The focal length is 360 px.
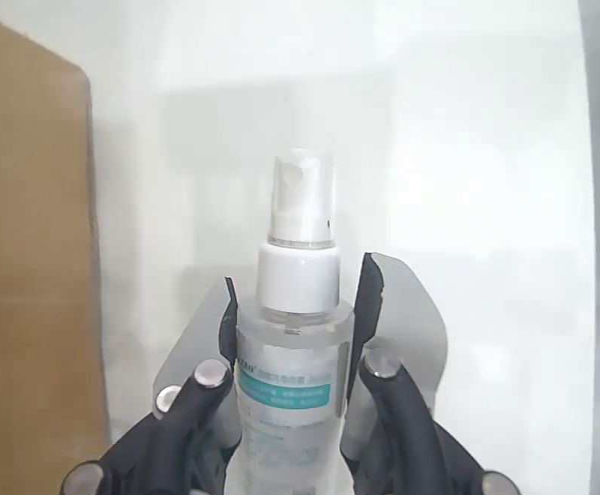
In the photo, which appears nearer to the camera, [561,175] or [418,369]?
[418,369]

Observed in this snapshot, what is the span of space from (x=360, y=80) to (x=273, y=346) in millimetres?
130

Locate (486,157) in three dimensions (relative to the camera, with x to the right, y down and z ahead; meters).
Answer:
(0.078, -0.038, 0.152)

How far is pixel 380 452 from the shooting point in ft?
0.237

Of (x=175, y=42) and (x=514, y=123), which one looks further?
(x=175, y=42)

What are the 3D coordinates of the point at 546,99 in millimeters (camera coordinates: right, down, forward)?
(100, -61, 146)

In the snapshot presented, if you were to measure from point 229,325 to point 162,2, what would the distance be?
18.4 cm

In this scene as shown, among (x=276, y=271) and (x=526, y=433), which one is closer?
(x=276, y=271)

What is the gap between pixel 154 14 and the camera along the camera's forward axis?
0.642ft

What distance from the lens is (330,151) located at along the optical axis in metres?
0.172

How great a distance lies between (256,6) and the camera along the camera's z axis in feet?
0.592

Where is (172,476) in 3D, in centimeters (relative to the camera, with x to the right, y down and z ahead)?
(-2.3, 4.1, 6.0)

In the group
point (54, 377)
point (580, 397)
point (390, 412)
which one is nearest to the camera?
point (390, 412)

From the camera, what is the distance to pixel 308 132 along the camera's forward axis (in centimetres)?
17.5

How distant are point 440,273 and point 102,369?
0.196m

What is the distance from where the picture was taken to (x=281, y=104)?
0.178 meters

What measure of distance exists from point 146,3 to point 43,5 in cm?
7.7

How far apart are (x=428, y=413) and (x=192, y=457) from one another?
4.9 centimetres

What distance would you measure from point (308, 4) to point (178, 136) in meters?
0.089

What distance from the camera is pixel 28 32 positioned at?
22.0 centimetres

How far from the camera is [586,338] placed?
0.453 ft

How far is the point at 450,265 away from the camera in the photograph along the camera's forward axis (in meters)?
0.155

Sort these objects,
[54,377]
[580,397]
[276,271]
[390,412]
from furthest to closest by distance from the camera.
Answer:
[54,377], [580,397], [276,271], [390,412]
